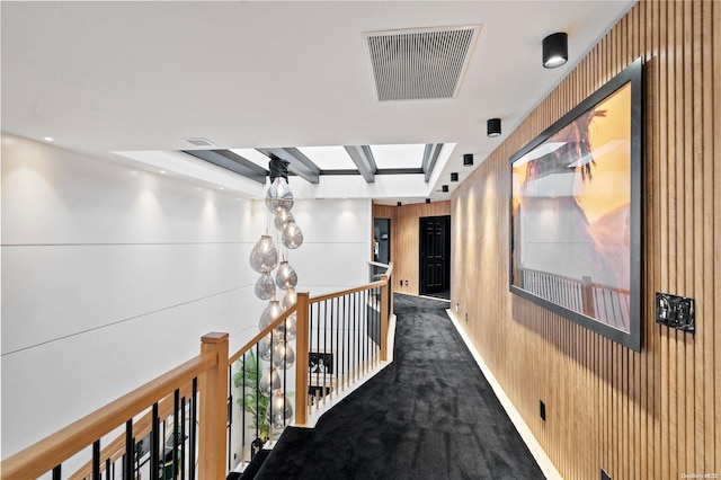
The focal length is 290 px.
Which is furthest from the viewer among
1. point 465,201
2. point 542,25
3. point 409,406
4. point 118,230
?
point 465,201

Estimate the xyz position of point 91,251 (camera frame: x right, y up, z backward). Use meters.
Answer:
(-2.98, -0.13, -3.26)

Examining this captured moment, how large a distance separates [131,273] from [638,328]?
4769 millimetres

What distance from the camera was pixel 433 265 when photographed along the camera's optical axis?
27.8ft

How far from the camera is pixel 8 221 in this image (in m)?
2.55

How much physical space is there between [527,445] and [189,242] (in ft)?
16.5

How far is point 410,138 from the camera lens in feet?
9.23

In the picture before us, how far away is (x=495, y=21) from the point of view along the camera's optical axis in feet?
4.29

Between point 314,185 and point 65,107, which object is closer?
point 65,107

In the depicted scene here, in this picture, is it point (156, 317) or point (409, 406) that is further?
point (156, 317)

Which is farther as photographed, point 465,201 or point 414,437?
point 465,201

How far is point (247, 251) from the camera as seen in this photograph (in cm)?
661

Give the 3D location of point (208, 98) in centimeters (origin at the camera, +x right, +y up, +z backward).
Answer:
(-104, 97, -202)

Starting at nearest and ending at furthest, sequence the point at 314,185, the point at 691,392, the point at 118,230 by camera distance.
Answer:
the point at 691,392, the point at 118,230, the point at 314,185

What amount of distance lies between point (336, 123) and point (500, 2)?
144cm

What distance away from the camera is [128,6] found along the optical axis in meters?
1.21

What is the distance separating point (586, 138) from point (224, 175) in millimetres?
5080

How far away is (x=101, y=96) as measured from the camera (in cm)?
195

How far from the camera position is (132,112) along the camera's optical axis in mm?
2193

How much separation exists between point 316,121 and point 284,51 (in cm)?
86

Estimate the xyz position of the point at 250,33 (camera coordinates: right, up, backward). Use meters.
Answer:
(-0.52, 0.98, -1.39)

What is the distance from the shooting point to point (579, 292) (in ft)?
5.22

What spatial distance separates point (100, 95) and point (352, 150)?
266 centimetres
